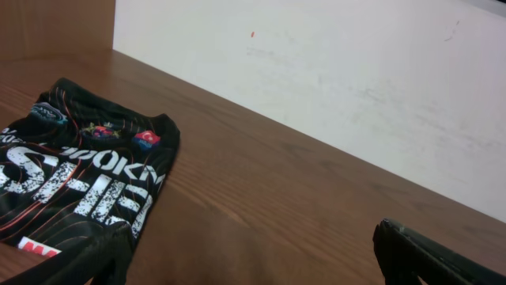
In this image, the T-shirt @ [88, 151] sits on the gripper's left.
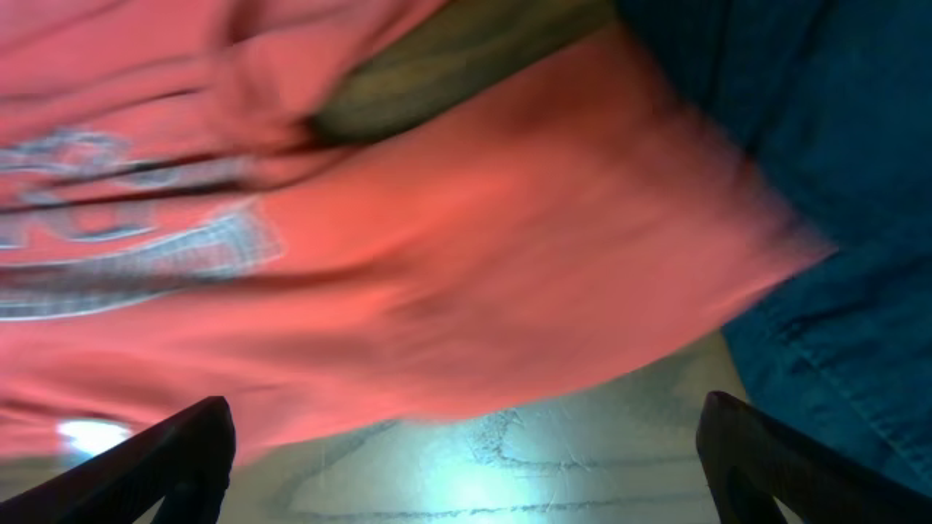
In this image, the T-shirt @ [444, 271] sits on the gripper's left.
